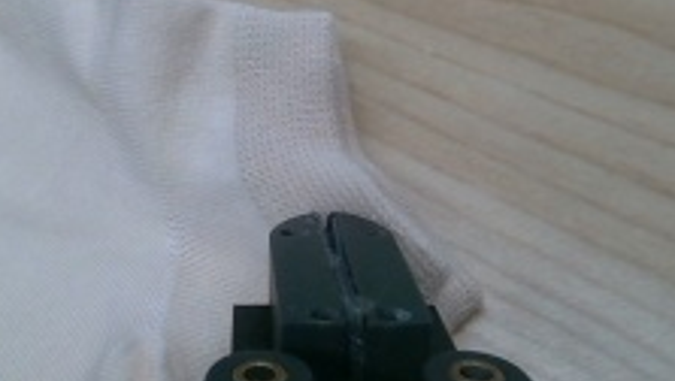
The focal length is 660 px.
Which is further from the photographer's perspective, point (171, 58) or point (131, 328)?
point (171, 58)

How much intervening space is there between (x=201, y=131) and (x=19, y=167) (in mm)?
46

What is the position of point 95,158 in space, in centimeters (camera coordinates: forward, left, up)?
(12.6, 4.8, 0.6)

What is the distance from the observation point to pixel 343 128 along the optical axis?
4.37 inches

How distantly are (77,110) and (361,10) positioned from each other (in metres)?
0.065

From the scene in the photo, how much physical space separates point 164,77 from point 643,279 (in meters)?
0.090

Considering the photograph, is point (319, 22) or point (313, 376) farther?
point (319, 22)

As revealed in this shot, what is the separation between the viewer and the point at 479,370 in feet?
0.239

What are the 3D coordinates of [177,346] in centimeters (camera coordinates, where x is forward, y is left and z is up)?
(9.3, 2.4, -2.3)

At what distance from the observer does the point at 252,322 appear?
84 millimetres

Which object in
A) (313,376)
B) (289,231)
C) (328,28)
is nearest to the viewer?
(313,376)

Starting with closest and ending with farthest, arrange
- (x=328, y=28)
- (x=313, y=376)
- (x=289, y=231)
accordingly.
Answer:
(x=313, y=376) < (x=289, y=231) < (x=328, y=28)

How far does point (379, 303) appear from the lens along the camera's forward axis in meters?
0.078

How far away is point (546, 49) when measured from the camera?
5.23 inches

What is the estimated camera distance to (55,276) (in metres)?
0.110

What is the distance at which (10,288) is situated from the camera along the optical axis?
0.111 metres

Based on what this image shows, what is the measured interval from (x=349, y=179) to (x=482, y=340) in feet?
0.111

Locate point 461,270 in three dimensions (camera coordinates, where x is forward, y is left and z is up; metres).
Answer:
(0.112, -0.020, -0.014)

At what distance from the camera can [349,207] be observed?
10.1 cm

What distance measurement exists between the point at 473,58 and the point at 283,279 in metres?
0.073

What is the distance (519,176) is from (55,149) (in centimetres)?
9.1

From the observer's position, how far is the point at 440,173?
0.405 feet

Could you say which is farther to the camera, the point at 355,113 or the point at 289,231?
the point at 355,113
